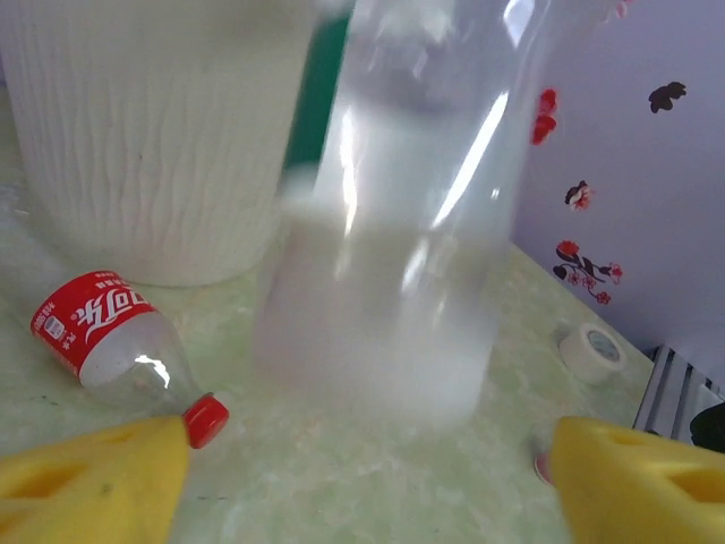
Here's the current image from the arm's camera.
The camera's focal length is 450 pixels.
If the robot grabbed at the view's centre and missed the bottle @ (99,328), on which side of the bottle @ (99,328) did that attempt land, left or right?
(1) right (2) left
(1) right

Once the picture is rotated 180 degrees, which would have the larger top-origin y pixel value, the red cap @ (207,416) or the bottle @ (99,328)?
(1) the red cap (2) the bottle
(2) the bottle

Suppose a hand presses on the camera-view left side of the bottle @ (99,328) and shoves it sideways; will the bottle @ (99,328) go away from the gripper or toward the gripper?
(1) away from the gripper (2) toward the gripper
(2) toward the gripper

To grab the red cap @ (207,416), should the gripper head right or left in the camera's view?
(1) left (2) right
(1) left

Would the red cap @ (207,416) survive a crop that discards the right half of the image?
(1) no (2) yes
(2) yes

